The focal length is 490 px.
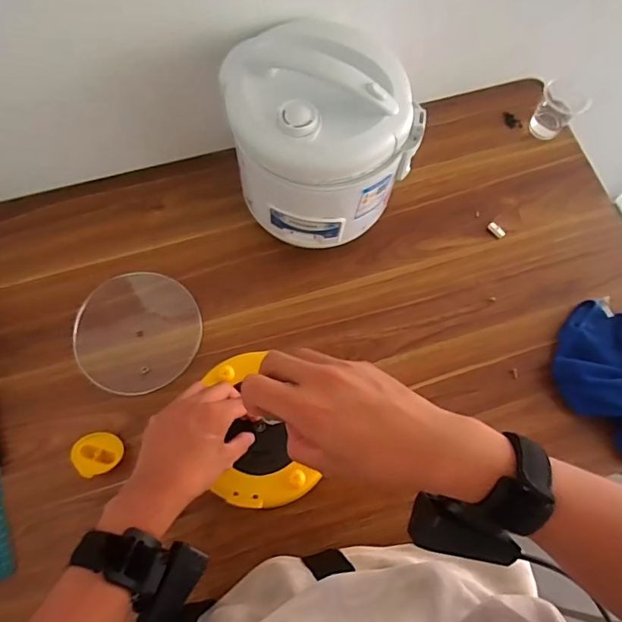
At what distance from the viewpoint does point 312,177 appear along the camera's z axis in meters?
0.527

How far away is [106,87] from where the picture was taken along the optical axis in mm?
704

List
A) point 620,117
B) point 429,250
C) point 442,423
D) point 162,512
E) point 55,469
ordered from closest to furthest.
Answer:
1. point 442,423
2. point 162,512
3. point 55,469
4. point 429,250
5. point 620,117

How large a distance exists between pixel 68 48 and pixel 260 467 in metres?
0.613

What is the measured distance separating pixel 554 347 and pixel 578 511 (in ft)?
1.271

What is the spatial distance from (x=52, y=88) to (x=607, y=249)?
0.841 meters

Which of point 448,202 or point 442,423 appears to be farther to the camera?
point 448,202

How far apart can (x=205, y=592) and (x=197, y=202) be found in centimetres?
50.7

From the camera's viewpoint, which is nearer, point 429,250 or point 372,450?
point 372,450

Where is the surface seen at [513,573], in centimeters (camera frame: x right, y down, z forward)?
(19.4, 25.1, 46.5)

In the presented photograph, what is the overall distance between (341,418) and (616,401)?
0.460 meters

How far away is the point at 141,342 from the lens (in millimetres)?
631

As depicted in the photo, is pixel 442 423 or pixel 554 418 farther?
pixel 554 418

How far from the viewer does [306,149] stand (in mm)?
517

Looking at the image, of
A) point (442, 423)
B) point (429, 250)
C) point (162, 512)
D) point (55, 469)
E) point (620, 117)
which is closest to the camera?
point (442, 423)

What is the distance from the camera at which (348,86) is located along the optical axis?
51.0cm

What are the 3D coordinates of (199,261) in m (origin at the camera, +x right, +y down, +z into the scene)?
(-0.156, -0.070, 0.682)

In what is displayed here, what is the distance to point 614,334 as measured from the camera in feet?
2.173

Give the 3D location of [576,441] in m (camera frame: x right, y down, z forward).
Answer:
(0.343, 0.168, 0.628)

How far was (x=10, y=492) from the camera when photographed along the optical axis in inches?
23.10

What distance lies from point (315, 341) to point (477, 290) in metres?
0.246

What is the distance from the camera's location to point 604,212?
0.747 metres

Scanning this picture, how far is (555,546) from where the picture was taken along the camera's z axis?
0.331 meters
